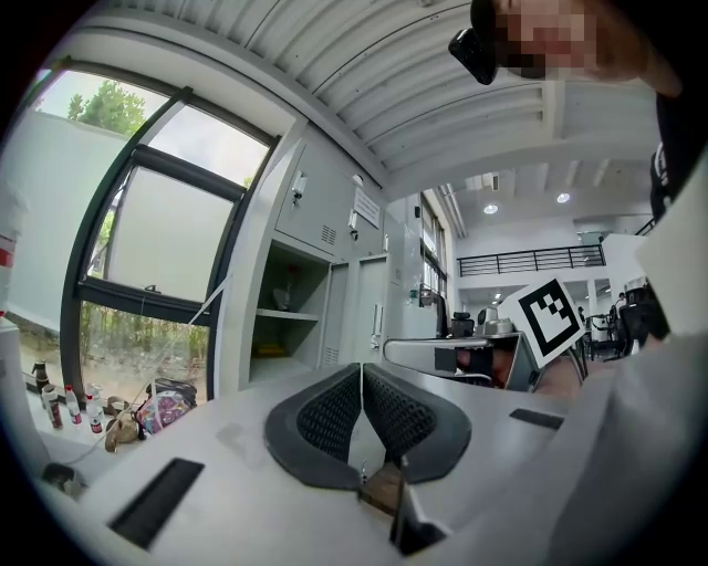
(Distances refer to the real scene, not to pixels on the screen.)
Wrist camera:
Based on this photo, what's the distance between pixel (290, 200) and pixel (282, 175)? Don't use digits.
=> one hundred seven millimetres
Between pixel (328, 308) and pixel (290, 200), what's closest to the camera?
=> pixel (290, 200)
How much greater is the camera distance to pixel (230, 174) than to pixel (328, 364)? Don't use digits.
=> three hundred eighty-four millimetres
